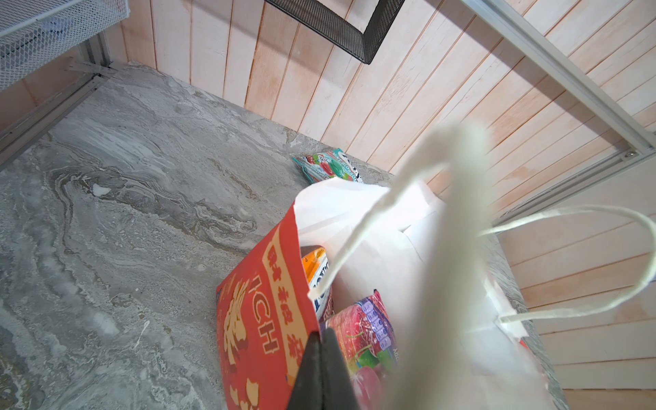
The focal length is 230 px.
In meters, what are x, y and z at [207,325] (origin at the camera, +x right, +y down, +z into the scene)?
(-0.154, 0.144, 0.310)

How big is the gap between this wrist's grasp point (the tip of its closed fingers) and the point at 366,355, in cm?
14.4

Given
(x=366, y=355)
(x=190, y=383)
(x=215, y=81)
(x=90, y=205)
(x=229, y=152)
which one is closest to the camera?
(x=366, y=355)

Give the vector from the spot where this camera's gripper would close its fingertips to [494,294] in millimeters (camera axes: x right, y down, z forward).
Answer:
(167, 24, 126)

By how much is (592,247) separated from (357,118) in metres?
0.71

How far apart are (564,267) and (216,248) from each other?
2.995 feet

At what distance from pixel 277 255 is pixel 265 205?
1.048 ft

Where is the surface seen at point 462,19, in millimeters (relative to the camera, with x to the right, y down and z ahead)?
(258, -329, 419)

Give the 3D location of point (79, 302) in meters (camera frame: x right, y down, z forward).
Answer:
(-0.283, 0.100, 0.268)

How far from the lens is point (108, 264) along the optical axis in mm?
297

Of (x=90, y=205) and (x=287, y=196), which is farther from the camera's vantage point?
(x=287, y=196)

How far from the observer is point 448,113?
21.76 inches

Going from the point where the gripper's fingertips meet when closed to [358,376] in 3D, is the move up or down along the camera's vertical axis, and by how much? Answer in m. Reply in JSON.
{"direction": "down", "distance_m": 0.087}

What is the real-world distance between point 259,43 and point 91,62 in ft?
1.10

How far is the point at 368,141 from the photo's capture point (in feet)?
2.02

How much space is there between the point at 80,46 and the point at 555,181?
120.6cm

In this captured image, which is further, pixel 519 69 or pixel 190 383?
pixel 519 69

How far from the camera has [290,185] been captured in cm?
49.7

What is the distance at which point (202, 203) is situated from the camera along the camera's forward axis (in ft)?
1.29

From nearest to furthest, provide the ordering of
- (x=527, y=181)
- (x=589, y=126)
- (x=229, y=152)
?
(x=229, y=152) < (x=589, y=126) < (x=527, y=181)

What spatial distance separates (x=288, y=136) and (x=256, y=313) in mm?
481

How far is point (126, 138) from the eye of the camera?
0.39m

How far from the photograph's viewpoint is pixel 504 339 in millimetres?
214

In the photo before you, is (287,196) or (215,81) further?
(215,81)

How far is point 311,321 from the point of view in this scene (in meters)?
0.11

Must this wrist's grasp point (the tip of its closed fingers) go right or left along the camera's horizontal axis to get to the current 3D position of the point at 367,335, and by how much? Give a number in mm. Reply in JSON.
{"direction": "right", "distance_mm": 44}

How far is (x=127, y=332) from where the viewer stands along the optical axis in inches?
10.75
